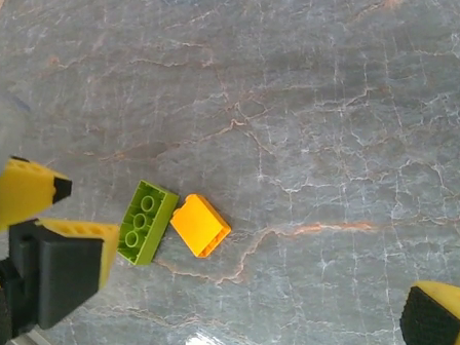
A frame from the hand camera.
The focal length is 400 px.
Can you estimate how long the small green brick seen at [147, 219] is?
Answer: Probably 63 mm.
